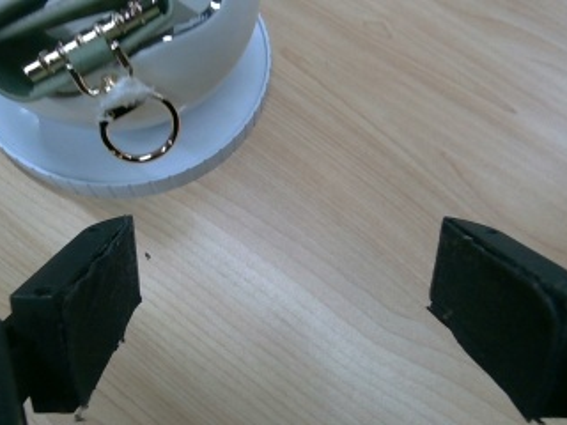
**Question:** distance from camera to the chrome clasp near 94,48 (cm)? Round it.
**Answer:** 11

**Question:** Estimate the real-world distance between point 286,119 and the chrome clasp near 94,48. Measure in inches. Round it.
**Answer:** 5

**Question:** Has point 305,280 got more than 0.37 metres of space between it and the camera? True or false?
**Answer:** false

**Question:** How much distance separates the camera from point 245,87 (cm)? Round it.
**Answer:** 22

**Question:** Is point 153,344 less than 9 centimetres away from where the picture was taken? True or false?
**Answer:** false

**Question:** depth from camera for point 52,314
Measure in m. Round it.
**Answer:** 0.06

